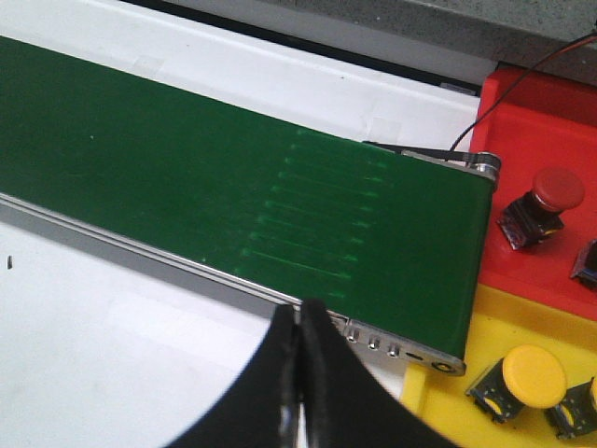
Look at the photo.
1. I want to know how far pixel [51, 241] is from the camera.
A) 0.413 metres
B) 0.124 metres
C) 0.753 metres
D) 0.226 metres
A
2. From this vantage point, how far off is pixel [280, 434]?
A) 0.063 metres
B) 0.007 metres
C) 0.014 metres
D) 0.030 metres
A
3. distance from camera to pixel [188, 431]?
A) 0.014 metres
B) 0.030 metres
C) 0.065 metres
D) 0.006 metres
C
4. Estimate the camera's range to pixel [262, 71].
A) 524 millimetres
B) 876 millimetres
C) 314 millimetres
A
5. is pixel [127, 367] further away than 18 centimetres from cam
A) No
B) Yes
B
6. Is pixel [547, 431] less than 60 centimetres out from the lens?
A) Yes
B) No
A
